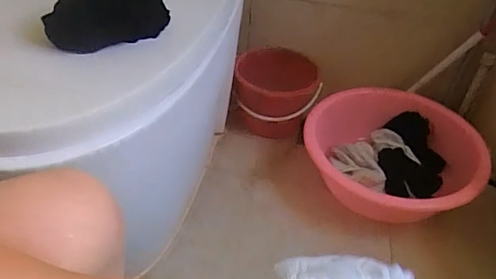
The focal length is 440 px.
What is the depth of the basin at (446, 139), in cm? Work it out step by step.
Endpoints: (308, 154), (490, 154)
Physical size ≈ 40.8 cm
Apparent size = 490 - 308 = 182 px
Depth = focal length * physical size / apparent size = 440 * 40.8 / 182 = 98.6 cm
